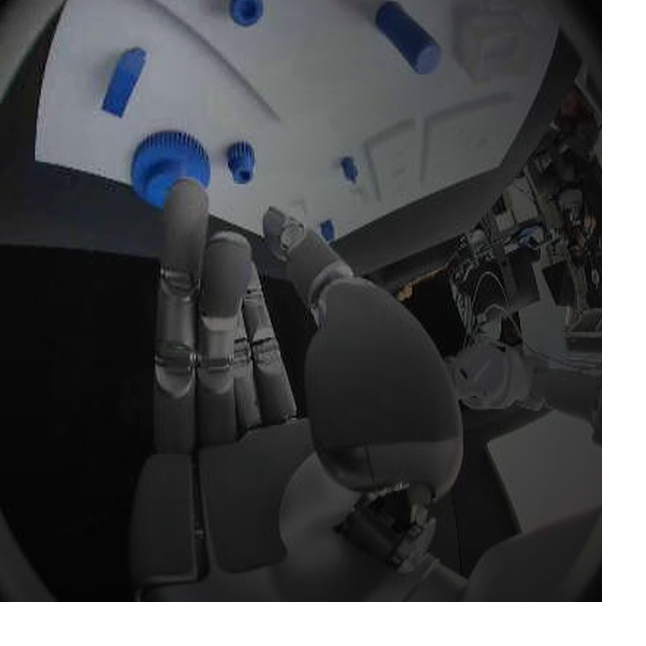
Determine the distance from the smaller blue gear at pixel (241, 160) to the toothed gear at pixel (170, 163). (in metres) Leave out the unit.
0.051
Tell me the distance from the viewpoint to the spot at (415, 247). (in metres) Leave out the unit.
0.563
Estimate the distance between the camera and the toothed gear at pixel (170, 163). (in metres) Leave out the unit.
0.104
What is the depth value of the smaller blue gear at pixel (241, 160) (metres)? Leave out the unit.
0.126
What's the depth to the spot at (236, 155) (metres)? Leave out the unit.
0.126
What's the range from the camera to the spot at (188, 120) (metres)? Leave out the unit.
0.096
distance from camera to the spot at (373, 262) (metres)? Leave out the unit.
0.597
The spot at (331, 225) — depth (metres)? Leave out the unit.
0.273
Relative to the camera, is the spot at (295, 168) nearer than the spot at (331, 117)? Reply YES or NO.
NO
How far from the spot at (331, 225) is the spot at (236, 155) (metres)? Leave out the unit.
0.172
